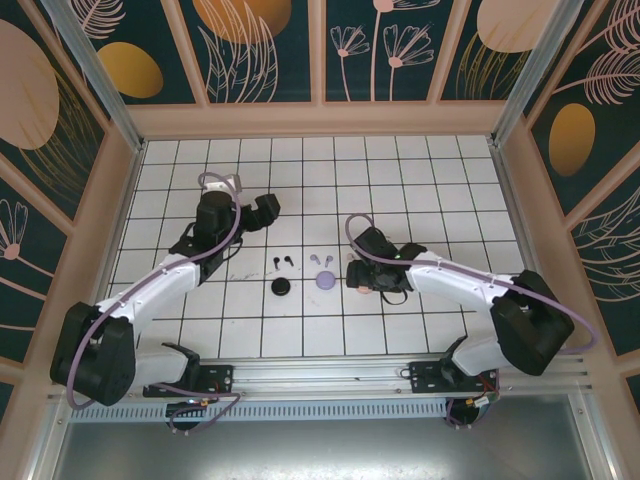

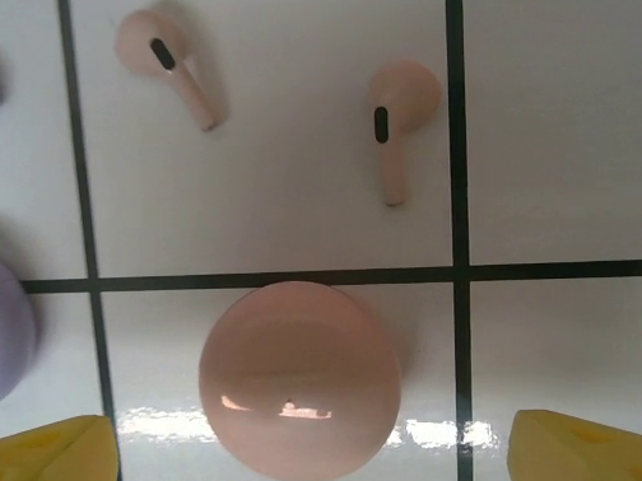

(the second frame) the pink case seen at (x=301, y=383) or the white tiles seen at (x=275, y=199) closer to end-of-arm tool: pink case
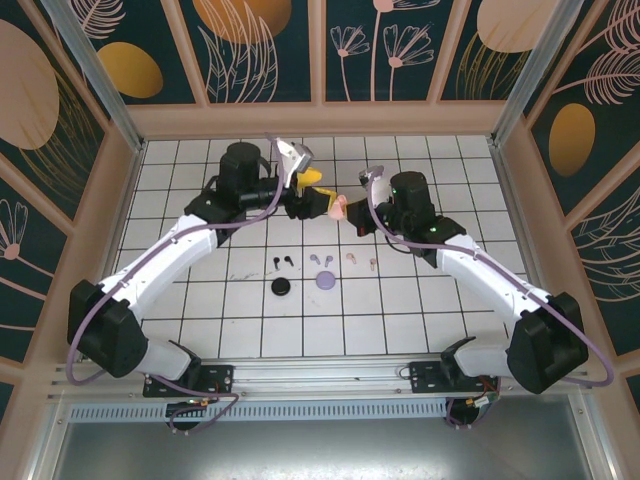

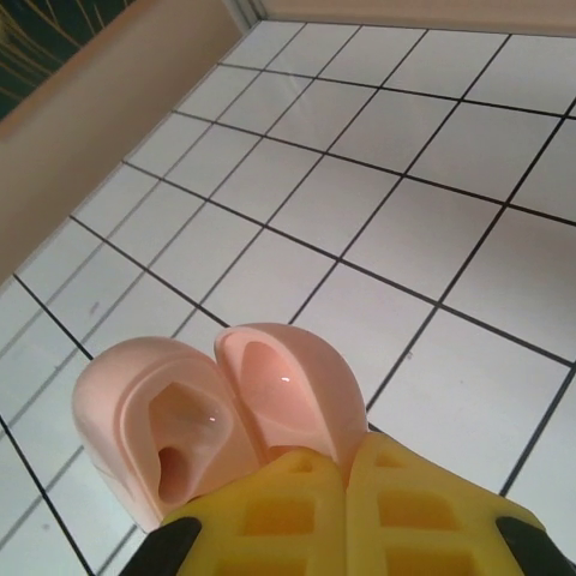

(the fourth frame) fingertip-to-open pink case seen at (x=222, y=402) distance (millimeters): 28
